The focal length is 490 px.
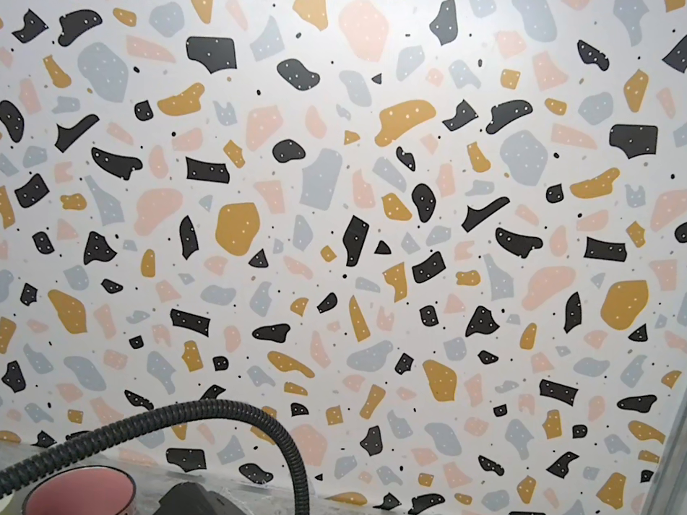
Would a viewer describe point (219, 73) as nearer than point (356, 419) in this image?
Yes

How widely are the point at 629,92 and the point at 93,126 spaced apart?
0.633 m

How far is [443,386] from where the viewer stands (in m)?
0.638

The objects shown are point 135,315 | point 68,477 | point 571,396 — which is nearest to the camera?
point 68,477

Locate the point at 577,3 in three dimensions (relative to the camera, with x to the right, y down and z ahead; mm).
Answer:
(264, -263, 551)

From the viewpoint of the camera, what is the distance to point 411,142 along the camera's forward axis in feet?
1.959

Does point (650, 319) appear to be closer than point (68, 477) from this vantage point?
No

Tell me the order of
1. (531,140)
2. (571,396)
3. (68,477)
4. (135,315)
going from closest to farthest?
(68,477), (531,140), (571,396), (135,315)

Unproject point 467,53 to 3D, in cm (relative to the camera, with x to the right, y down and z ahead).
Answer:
(14.6, -21.6, 57.5)

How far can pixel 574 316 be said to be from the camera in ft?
1.969

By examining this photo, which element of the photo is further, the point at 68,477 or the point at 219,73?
the point at 219,73

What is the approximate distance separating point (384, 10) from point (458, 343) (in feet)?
1.256

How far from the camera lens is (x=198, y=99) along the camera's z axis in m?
0.620

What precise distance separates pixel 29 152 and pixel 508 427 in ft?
2.266

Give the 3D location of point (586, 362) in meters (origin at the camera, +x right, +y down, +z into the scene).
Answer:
(0.325, 0.132, 0.606)

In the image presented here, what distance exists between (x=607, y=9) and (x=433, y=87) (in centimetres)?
20.7

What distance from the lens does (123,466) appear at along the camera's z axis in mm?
686

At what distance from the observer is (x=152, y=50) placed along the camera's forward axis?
0.616 metres

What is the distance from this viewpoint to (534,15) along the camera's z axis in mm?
560

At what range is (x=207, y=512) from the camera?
9.43 inches

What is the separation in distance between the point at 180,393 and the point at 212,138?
1.059 ft

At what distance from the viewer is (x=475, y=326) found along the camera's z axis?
62.0 centimetres

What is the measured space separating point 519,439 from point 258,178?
0.475 meters
